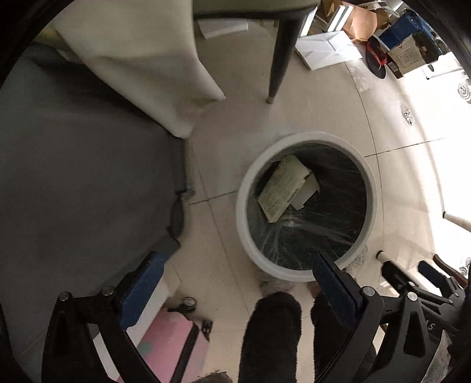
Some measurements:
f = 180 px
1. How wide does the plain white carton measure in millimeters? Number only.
133
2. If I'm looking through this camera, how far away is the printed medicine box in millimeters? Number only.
354
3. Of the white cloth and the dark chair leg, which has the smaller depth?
white cloth
